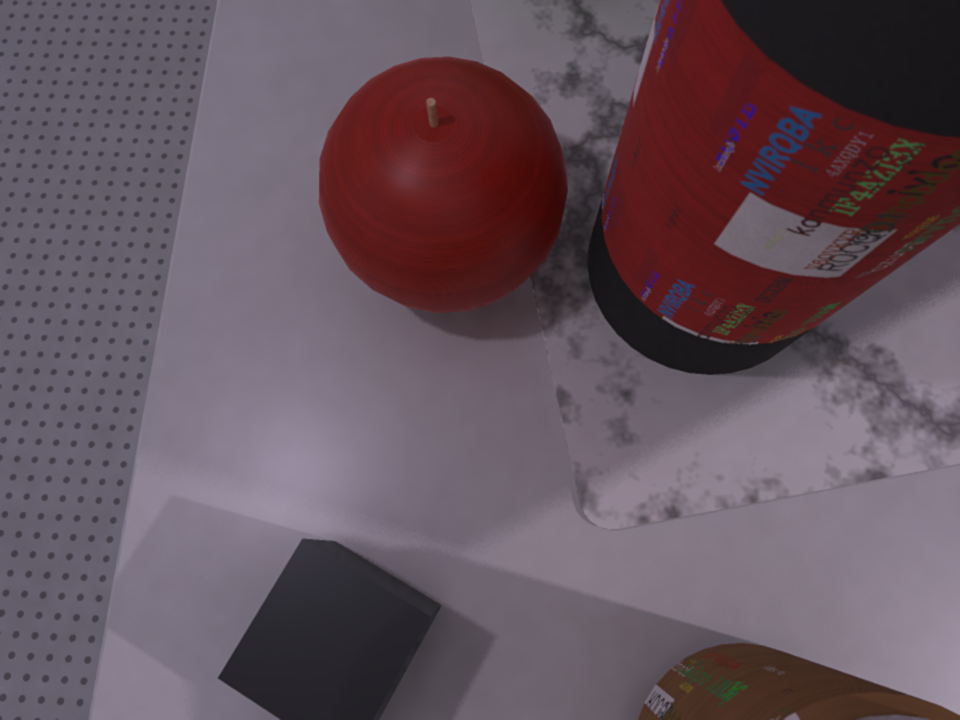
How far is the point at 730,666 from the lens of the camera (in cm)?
20.3

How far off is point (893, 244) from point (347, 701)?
7.08 inches

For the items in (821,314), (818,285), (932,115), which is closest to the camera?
(932,115)

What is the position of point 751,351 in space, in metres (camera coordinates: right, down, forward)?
(0.089, -0.003, 0.234)

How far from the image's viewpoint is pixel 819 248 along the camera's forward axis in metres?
0.156

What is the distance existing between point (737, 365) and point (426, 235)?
12.1cm

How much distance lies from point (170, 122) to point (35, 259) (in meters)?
0.269

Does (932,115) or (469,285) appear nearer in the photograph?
(932,115)

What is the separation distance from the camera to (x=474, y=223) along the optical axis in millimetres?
207

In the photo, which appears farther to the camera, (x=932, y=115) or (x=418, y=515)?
(x=418, y=515)

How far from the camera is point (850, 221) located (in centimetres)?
14.3

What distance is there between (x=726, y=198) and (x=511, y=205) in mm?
72

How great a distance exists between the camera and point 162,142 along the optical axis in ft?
3.366

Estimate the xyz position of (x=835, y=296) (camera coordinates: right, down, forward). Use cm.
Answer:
(9.3, -1.7, 18.5)

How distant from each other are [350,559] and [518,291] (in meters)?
0.117

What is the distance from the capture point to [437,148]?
20.4cm

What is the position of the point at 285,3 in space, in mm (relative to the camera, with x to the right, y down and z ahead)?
(-86, -157, 314)

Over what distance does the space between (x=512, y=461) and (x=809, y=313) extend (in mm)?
112

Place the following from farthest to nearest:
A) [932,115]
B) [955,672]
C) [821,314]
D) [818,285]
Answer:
[955,672]
[821,314]
[818,285]
[932,115]

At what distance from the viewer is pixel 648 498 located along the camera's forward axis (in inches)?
9.91

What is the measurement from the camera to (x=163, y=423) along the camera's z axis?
0.265 meters

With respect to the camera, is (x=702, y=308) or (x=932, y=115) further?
(x=702, y=308)

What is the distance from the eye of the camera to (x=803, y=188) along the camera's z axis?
13.8 centimetres
